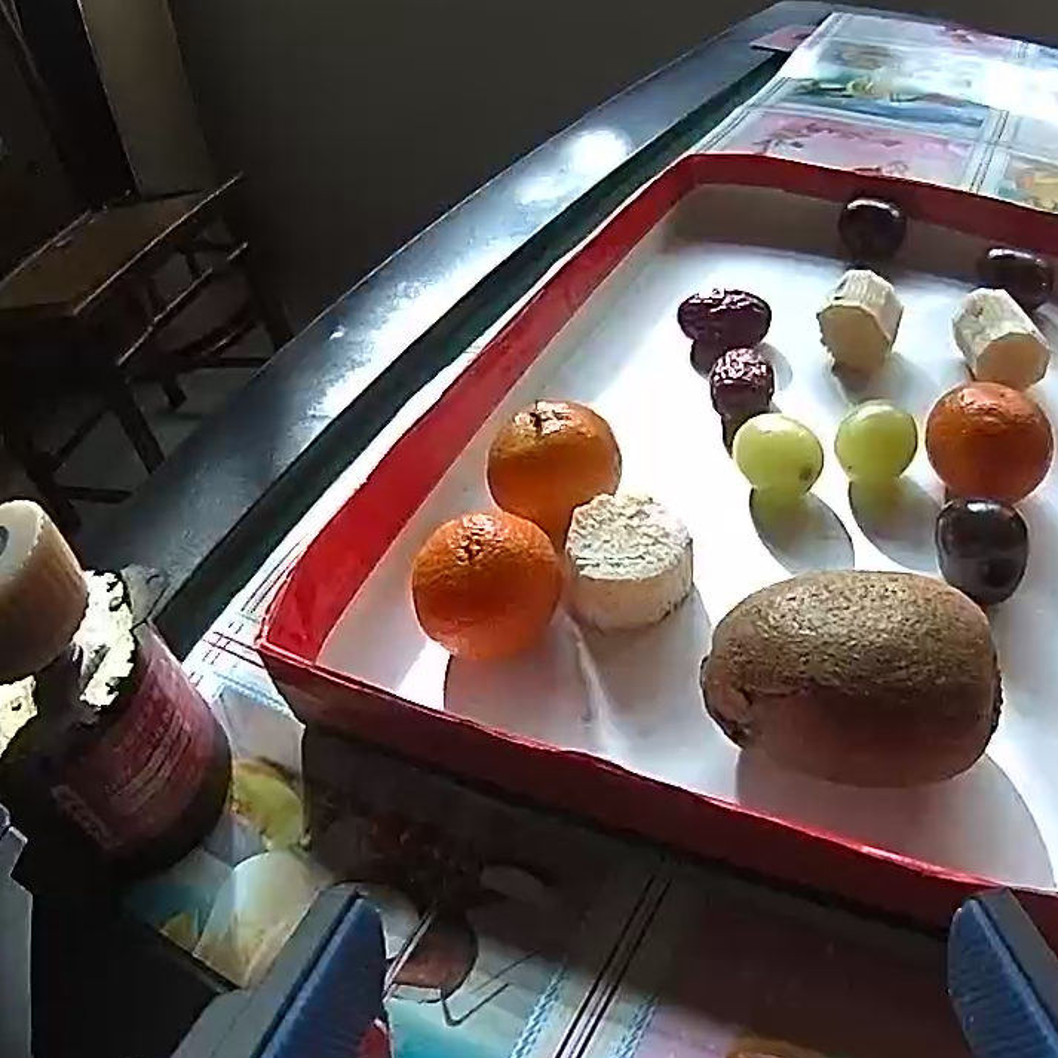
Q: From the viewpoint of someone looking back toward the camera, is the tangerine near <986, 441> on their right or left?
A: left
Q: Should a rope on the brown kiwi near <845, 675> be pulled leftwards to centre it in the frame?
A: yes
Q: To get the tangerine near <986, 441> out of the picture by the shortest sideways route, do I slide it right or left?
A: right
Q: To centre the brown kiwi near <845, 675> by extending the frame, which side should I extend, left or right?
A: right
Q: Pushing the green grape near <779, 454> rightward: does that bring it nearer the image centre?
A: no
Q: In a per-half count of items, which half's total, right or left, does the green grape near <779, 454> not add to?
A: left
